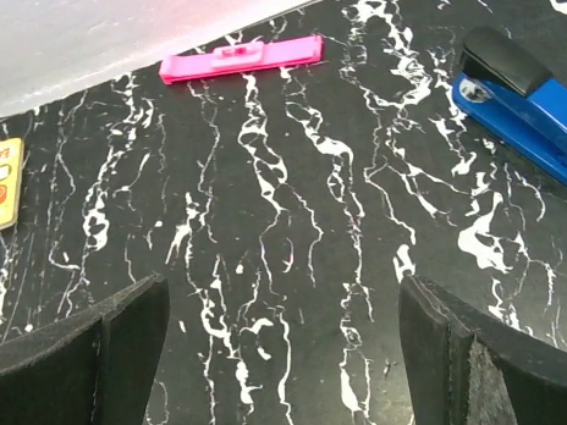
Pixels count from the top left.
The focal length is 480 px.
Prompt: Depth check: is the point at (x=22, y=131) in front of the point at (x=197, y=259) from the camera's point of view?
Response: No.

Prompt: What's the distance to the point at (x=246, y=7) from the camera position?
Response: 49 centimetres.

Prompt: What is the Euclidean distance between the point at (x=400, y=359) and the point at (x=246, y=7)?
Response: 37 centimetres.

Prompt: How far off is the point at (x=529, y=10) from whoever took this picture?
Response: 39 centimetres.

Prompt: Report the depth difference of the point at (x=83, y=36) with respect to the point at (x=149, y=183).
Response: 7 centimetres.

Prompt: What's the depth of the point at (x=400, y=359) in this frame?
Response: 30 centimetres.

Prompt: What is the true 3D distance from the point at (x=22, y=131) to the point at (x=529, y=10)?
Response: 51 centimetres.

